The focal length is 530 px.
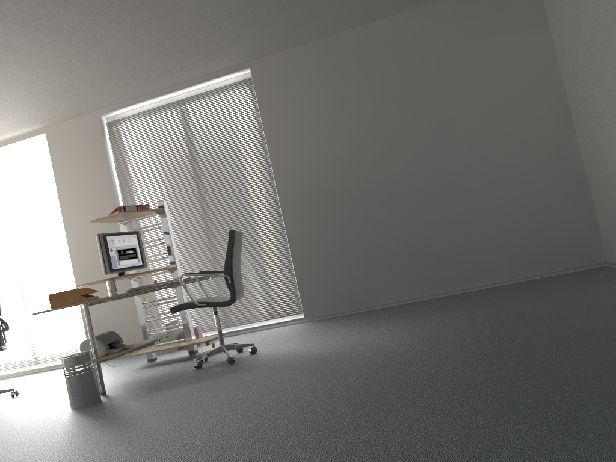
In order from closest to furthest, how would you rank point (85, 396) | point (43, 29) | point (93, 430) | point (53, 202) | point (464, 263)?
point (93, 430) → point (85, 396) → point (43, 29) → point (464, 263) → point (53, 202)

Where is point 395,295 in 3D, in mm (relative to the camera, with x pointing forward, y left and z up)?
(5654, -928, -685)

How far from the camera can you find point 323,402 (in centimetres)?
258

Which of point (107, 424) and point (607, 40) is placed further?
point (607, 40)

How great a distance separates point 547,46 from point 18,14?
474 centimetres

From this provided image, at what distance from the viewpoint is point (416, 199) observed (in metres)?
5.59

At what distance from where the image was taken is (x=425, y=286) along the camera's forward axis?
5.58 m

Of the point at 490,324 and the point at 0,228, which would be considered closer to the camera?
the point at 490,324

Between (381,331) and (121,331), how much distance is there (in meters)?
3.65

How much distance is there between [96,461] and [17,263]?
5.48 m

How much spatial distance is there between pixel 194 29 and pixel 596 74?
3.50 meters

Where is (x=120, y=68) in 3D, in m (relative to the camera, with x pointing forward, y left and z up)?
(5.46, 1.92, 1.66)

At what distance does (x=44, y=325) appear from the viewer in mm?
6955

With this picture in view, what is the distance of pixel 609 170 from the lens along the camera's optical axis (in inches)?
177

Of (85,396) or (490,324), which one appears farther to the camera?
(85,396)

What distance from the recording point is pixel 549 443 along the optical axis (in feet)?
5.26

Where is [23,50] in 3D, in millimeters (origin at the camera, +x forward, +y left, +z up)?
(4660, 2488, 1574)

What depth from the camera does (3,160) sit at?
7.09 m

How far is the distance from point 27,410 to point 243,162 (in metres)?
3.28

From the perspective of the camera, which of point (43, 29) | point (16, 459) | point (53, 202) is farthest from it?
point (53, 202)

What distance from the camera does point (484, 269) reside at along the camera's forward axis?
5.43m

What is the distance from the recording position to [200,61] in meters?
5.71

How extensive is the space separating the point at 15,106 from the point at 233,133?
2.37 m
